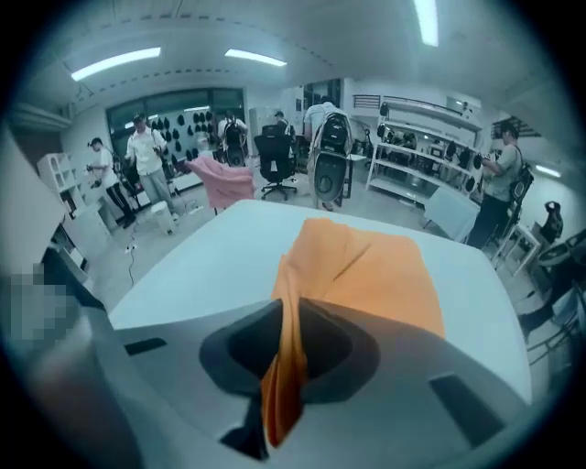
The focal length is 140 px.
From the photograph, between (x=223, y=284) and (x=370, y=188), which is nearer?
(x=223, y=284)

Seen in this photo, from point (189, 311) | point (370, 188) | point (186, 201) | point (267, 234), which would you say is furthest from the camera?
point (370, 188)

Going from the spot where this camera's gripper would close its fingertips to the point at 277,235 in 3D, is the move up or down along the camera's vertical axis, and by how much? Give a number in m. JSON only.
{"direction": "up", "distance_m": 0.046}

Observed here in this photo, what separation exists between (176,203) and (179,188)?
744mm

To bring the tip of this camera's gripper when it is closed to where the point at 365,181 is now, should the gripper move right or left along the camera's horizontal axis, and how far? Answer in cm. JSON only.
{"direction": "right", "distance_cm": 185.9}

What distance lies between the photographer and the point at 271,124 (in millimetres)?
3280

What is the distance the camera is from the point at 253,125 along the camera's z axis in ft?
10.41

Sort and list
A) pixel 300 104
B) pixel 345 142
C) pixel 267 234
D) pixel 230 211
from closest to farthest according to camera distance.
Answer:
1. pixel 267 234
2. pixel 230 211
3. pixel 345 142
4. pixel 300 104

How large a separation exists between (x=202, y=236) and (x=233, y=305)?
0.19m

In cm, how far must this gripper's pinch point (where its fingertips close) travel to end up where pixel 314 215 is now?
26.0

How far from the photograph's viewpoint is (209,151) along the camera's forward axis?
8.997ft

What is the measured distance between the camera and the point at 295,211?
14.23 inches

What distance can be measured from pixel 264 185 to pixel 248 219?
263.3 cm

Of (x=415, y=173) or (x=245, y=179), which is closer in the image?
(x=245, y=179)

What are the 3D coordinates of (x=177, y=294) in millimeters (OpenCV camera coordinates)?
(-175, 95, 163)

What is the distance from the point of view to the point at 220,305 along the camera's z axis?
0.16 m

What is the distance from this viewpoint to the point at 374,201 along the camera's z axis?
224.7 cm

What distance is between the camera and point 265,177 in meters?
2.04

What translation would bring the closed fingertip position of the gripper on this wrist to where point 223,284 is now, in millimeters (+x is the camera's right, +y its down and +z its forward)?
(-95, 24, 79)

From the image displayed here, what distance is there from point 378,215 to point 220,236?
2.18 metres

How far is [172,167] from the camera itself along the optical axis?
8.276 ft

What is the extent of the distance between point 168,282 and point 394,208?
2802mm

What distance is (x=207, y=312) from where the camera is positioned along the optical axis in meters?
0.15

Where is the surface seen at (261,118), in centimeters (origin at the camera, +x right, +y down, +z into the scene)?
(-83.3, -304.2, 302.4)

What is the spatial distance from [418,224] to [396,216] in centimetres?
39.6

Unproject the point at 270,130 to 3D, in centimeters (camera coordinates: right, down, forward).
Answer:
(-29.0, -134.3, 156.5)

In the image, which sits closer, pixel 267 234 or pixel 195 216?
pixel 267 234
